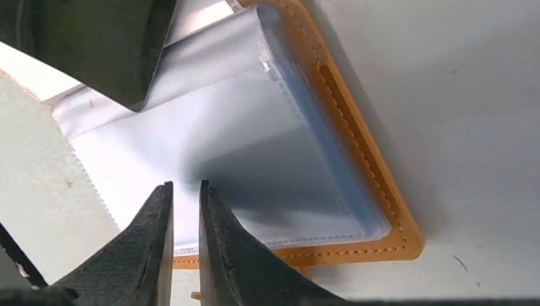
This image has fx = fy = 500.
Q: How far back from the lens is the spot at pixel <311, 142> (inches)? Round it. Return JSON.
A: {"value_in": 5}
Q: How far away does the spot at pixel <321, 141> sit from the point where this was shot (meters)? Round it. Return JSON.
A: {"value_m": 0.12}
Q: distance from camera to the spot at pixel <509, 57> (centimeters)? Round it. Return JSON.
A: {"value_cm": 11}
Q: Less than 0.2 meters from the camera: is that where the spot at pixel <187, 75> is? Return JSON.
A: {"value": true}
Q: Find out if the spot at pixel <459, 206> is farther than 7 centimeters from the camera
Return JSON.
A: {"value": true}
